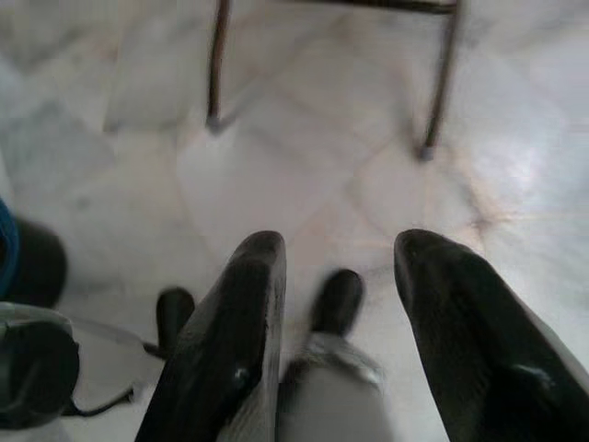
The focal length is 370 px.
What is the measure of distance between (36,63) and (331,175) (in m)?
0.73

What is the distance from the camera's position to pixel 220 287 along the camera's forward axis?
68mm

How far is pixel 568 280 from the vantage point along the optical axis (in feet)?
2.08

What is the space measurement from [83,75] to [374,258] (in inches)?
29.62

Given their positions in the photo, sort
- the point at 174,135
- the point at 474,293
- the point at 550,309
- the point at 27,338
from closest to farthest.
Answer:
the point at 474,293
the point at 27,338
the point at 550,309
the point at 174,135

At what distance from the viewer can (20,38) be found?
0.86 meters

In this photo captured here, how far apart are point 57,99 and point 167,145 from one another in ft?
0.97

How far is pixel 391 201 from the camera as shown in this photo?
686 mm

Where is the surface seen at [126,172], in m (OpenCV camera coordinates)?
(-0.345, -0.094, 0.775)

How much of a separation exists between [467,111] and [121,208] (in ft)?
2.33

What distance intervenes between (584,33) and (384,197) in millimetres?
557

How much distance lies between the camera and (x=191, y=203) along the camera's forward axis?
0.73m

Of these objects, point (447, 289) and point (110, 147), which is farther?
point (110, 147)

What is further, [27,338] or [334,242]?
[334,242]

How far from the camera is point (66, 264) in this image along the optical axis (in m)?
0.75

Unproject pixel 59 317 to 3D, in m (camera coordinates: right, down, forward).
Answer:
(-0.206, 0.088, 0.328)

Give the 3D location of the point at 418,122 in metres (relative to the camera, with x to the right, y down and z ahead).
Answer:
(0.244, -0.184, 0.715)

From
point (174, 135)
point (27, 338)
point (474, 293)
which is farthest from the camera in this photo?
point (174, 135)

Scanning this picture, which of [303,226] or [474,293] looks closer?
[474,293]

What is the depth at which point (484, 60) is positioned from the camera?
29.09 inches

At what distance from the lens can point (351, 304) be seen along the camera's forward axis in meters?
0.62

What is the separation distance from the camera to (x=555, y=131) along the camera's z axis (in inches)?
27.18

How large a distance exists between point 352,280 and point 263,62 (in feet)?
1.67
